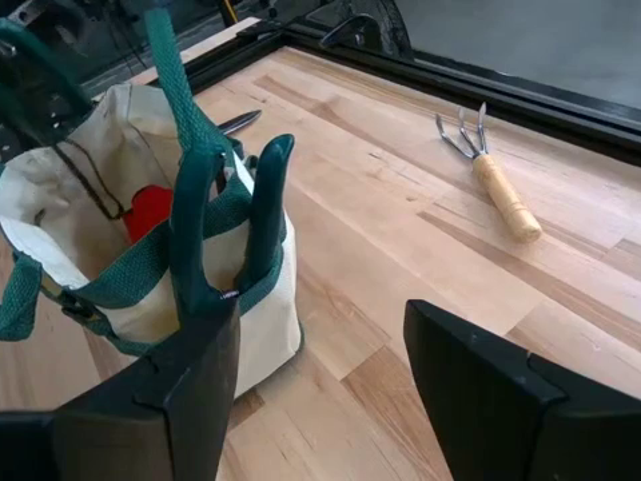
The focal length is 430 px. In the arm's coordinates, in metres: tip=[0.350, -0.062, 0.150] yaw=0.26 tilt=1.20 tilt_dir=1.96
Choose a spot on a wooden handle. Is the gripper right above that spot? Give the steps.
Wooden handle: pixel (508, 194)
Going straight down, the gripper lands: below the picture
Offset right in the picture ≈ 0.109 m
Offset up in the picture ≈ 0.181 m
Picture right, in the arm's axes = (cos(yaw), sin(yaw)) = (cos(0.26), sin(0.26)) = (0.966, 0.257)
Picture up, in the arm's axes = (-sin(yaw), cos(yaw)) = (-0.257, 0.966)
Move = offset right · picture right + offset up · picture up = 0.109 · (0.966, 0.257) + 0.181 · (-0.257, 0.966) = (0.059, 0.203) m
Target = tip + move = (0.350, -0.062) + (0.059, 0.203) = (0.409, 0.141) m
Distance to move = √(0.059² + 0.203²) = 0.211 m
Lined up (within 0.02 m)? 0.211 ≥ 0.02, so no
